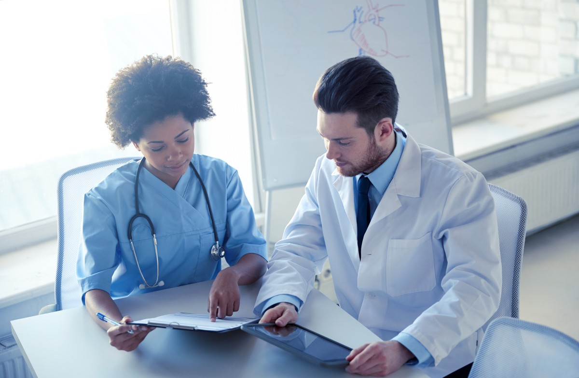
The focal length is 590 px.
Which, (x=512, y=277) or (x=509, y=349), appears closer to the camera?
(x=509, y=349)

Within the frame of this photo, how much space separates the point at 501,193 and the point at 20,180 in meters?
1.68

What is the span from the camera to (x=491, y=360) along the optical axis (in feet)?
3.28

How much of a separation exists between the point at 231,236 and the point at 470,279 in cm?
64

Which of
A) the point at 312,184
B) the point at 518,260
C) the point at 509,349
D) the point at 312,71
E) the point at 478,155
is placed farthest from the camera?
the point at 478,155

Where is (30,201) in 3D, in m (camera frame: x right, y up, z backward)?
(-0.98, -0.05, -2.21)

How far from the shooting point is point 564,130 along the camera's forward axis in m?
3.32

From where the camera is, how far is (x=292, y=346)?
1.12 metres

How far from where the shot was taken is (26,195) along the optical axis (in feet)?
7.22

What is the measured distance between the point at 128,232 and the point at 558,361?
3.24 feet

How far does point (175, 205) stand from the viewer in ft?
4.96

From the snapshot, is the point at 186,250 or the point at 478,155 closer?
the point at 186,250

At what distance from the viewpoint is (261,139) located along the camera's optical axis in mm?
2020

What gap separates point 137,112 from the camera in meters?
1.40

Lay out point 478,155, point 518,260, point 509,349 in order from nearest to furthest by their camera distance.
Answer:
1. point 509,349
2. point 518,260
3. point 478,155

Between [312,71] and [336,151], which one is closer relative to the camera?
[336,151]

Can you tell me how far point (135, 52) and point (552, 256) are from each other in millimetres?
2304

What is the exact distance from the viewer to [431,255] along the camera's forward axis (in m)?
1.38

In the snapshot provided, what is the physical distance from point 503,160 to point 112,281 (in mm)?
2297

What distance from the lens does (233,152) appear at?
245 centimetres

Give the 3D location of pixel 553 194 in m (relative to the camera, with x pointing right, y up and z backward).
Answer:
(1.45, -0.03, -3.23)

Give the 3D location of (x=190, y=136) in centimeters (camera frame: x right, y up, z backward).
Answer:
(-25, 13, -146)

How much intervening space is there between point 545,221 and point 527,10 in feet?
4.03
